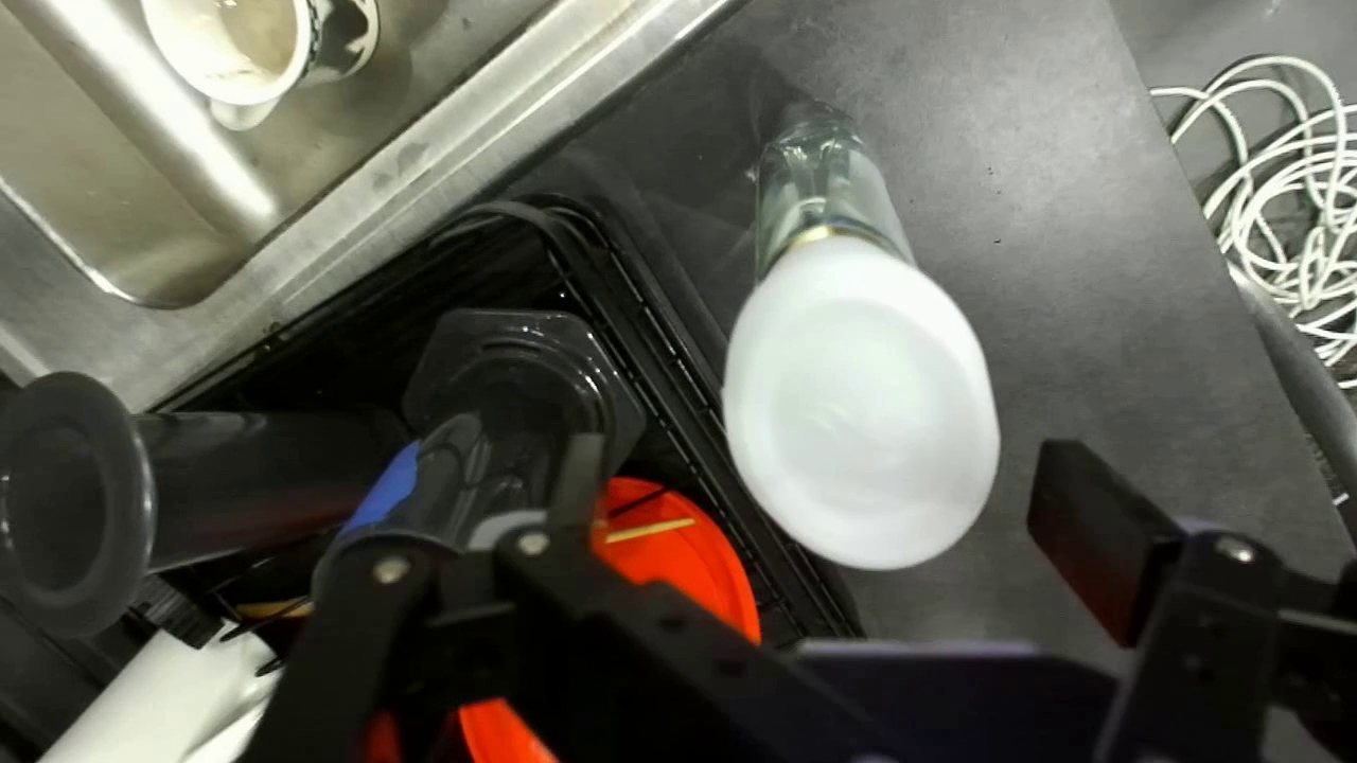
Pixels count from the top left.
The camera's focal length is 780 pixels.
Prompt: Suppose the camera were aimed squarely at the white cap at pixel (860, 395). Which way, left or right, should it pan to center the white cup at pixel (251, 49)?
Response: Left

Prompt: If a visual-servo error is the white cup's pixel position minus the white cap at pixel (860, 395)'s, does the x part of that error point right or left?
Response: Left

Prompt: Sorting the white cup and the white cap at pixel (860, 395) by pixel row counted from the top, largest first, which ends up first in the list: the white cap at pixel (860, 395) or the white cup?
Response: The white cap

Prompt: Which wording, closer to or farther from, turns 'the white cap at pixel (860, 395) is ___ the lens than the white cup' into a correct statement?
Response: Closer to

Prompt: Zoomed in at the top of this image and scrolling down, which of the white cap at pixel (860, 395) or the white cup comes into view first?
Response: The white cup

